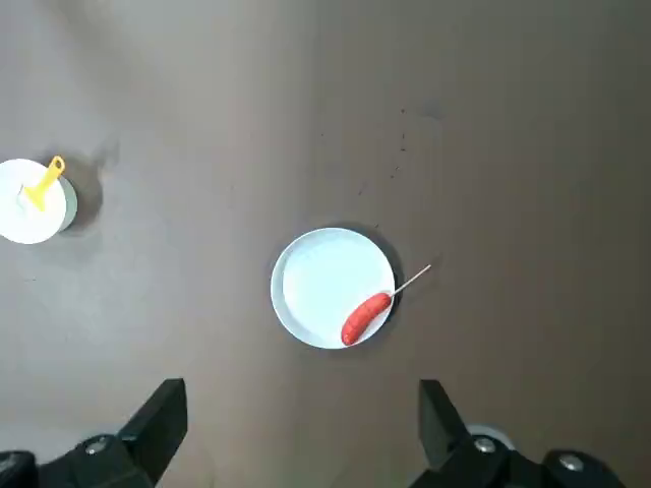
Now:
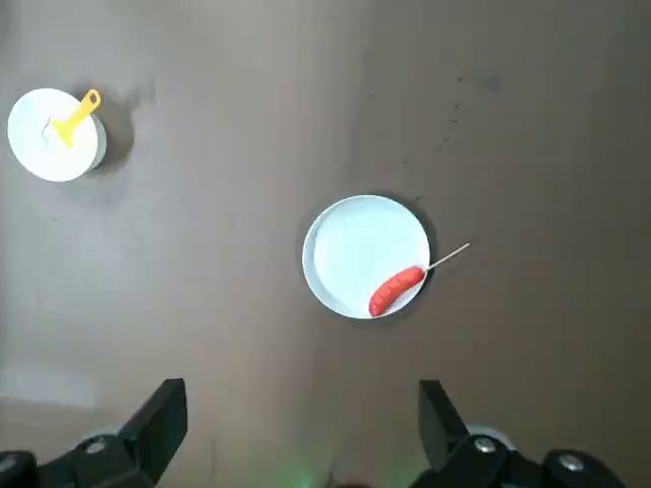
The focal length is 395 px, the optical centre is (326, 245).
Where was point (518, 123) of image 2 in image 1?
[463, 146]
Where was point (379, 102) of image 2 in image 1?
[329, 140]
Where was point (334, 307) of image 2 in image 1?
[307, 340]
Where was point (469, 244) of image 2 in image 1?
[430, 266]
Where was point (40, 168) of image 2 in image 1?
[14, 232]
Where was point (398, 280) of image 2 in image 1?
[366, 307]
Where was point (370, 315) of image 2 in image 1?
[344, 344]
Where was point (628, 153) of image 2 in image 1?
[571, 164]
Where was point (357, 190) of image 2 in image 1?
[317, 224]
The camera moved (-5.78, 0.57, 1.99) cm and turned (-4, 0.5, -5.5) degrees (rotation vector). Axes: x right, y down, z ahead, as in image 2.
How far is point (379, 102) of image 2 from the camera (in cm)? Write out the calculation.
In image 1: (329, 140)
Lens distortion: small
Without the rotation = (329, 140) rotated by (4, -0.5, 5.5) degrees = (337, 111)
Shift in x = 337 − 379 = -42 px
Pixels from centre = 337 − 326 = 11 px
Depth = (focal length × move right − pixels from centre × move ahead) ÷ shift = (395 × (-5.78) − 11 × 1.99) ÷ (-42) = (-2283.1 − 21.89) ÷ (-42) = -2304.99 ÷ (-42) = 54.9 cm
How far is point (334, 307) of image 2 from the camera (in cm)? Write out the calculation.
In image 1: (307, 340)
Lens distortion: small
Without the rotation = (307, 340) rotated by (4, -0.5, 5.5) degrees = (296, 309)
Shift in x = 296 − 334 = -38 px
Pixels from centre = 296 − 326 = -30 px
Depth = (focal length × move right − pixels from centre × move ahead) ÷ shift = (395 × (-5.78) − (-30) × 1.99) ÷ (-38) = (-2283.1 − (-59.7)) ÷ (-38) = -2223.4 ÷ (-38) = 58.5 cm
